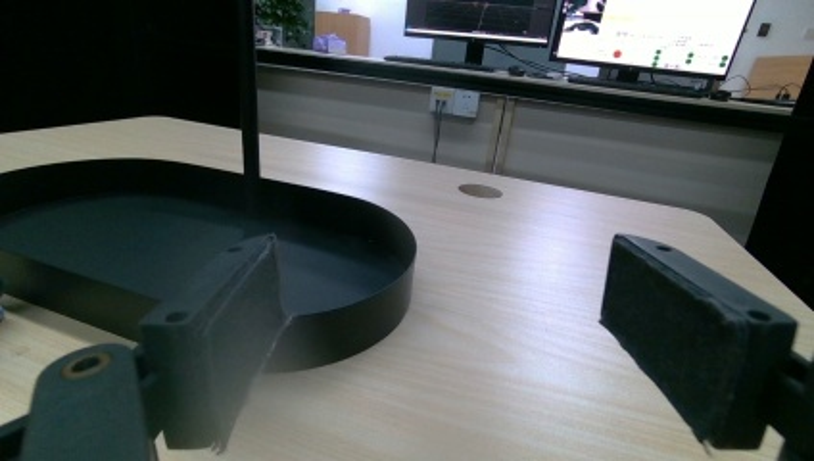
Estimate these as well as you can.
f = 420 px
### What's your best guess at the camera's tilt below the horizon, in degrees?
23

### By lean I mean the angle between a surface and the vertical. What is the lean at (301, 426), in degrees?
90

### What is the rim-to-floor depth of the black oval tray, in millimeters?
28

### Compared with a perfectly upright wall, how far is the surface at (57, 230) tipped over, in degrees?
90

